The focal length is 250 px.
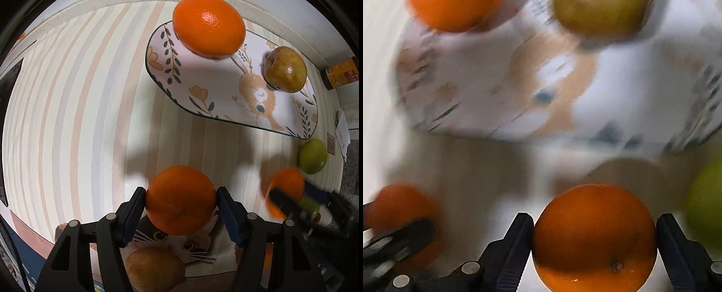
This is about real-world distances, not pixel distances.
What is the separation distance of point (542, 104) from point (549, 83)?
1.6 centimetres

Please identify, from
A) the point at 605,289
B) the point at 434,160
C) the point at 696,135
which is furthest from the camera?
the point at 434,160

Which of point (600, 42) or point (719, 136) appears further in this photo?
point (600, 42)

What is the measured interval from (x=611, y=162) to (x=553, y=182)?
1.55 inches

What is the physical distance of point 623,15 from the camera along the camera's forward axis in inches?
4.48

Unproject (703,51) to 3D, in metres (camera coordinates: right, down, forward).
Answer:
(0.106, -0.067, 0.137)

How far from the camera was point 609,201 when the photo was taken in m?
0.10

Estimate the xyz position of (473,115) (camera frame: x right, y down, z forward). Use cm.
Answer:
(-4.8, -2.1, 17.2)

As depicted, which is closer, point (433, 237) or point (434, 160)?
point (433, 237)

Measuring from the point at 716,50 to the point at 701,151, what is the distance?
0.07m

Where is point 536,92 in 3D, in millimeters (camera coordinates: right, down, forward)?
(-4, -36, 169)

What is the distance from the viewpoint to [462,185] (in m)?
0.18

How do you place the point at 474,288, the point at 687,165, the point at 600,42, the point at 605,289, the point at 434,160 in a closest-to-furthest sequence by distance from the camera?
the point at 474,288
the point at 605,289
the point at 687,165
the point at 600,42
the point at 434,160

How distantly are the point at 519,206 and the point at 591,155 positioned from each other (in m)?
0.06

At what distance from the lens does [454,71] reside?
0.20 meters

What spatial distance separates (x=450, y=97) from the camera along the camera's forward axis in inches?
7.42

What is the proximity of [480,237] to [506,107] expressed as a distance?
0.308 ft

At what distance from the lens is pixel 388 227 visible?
14.0 centimetres

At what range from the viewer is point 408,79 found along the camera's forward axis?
0.639ft

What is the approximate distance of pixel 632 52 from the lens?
155 millimetres

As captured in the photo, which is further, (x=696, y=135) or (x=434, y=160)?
(x=434, y=160)

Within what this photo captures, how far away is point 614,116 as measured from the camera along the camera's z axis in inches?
5.79

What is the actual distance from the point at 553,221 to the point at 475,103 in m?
0.11
